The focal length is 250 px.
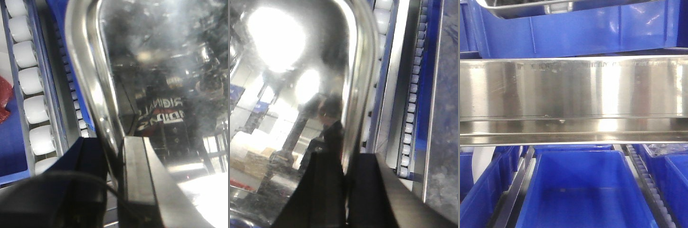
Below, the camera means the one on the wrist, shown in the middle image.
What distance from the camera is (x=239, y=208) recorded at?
11.15 inches

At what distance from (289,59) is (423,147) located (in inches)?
6.29

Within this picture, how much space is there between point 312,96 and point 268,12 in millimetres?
69

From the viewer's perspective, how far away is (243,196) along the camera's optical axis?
10.99 inches

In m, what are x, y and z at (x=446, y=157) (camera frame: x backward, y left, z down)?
(-0.237, -0.095, 0.041)

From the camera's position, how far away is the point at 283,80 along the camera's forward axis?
191 mm

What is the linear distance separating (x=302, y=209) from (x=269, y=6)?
5.96 inches

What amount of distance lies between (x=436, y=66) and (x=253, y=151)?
209mm

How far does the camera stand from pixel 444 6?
0.288 metres

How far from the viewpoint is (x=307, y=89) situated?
18.5cm

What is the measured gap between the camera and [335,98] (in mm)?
171

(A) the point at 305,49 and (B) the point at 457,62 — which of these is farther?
(B) the point at 457,62

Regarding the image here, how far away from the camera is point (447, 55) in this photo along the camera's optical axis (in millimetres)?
263

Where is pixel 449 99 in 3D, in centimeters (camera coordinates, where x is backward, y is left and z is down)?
(-25.2, -10.6, -1.5)

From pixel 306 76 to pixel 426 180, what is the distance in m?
0.147

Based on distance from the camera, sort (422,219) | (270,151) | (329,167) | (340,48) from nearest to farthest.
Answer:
(422,219)
(329,167)
(340,48)
(270,151)

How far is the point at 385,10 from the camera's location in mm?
346

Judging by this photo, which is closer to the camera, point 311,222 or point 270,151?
point 311,222

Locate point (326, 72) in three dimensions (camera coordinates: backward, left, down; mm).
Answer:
(-171, 12, -29)

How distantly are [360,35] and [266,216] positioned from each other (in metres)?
0.219

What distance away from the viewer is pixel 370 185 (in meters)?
0.094

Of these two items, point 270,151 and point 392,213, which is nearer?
point 392,213

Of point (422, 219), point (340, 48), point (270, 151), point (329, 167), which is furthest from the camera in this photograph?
point (270, 151)
